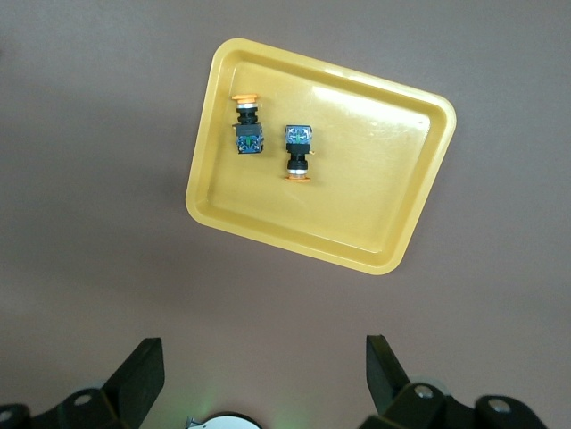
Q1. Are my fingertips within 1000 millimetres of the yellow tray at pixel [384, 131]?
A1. yes

